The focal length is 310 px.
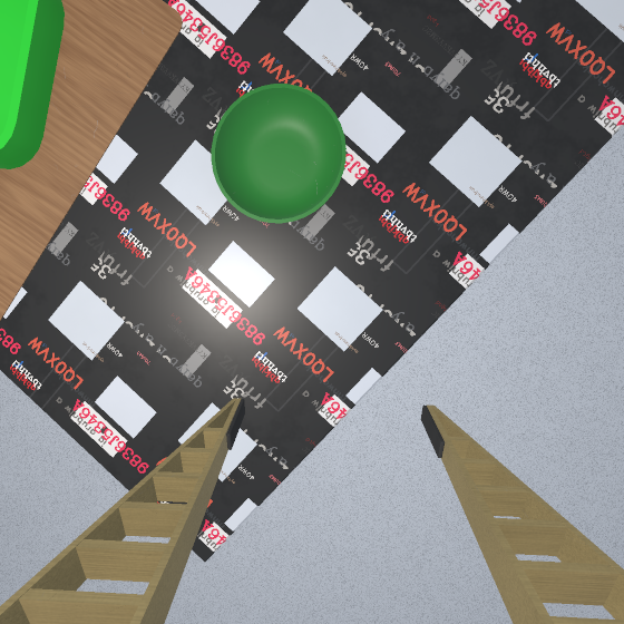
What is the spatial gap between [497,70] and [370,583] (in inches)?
55.24

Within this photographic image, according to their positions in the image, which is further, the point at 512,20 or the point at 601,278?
the point at 601,278

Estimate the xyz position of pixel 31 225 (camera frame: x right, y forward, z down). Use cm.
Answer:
(-25.1, 28.0, -7.7)

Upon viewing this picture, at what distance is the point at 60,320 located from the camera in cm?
28.3

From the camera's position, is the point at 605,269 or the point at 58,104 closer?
the point at 58,104

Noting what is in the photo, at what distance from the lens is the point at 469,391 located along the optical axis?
1.024 metres

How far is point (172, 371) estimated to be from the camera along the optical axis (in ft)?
0.912

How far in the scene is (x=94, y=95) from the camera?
0.885ft

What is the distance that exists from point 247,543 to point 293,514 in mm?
199

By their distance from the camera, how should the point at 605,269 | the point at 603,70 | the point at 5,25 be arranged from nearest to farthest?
the point at 603,70, the point at 5,25, the point at 605,269

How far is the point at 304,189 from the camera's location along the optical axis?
0.846 feet

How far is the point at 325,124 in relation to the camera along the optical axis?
244 mm

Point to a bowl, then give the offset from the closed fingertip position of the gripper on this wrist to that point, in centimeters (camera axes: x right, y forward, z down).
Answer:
[279,153], offset (-3.7, 11.0, -17.7)

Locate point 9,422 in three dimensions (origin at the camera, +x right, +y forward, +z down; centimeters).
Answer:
(-110.7, 114.3, 40.6)

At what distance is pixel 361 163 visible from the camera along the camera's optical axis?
10.15 inches

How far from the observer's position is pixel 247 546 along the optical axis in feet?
3.619

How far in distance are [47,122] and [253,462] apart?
350mm

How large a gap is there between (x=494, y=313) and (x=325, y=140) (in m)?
0.961
